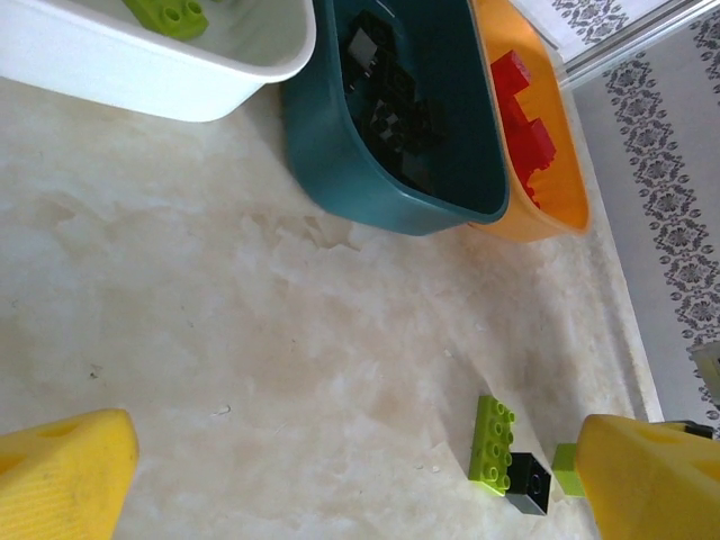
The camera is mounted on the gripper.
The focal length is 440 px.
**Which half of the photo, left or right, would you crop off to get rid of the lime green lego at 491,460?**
right

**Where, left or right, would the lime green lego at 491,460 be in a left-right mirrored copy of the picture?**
left

